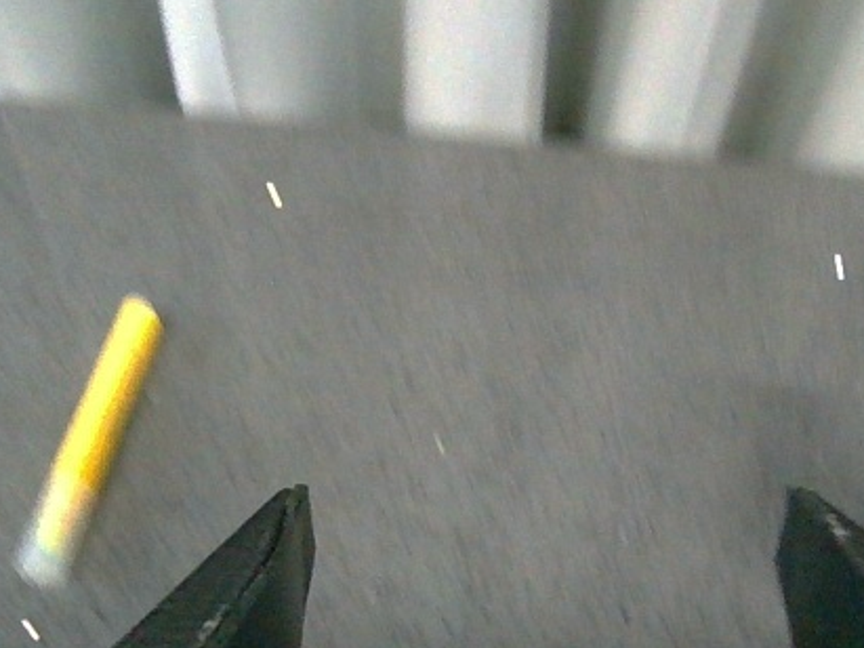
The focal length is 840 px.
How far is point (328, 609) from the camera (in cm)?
33.6
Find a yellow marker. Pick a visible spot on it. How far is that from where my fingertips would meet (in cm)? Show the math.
Where the fingertips would meet: pixel (533, 522), depth: about 10.2 cm
Yellow marker: pixel (108, 400), depth: about 38.5 cm
Forward = object depth - fingertip depth = 38.5 - 10.2 = 28.3 cm
Right of the fingertips: about -17.1 cm
Down from the fingertips: about 0.4 cm
Total distance = sqrt(forward^2 + right^2 + down^2) = sqrt(28.3^2 + (-17.1)^2 + 0.4^2) = 33.1 cm
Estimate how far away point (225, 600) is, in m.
0.077
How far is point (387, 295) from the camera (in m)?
0.500
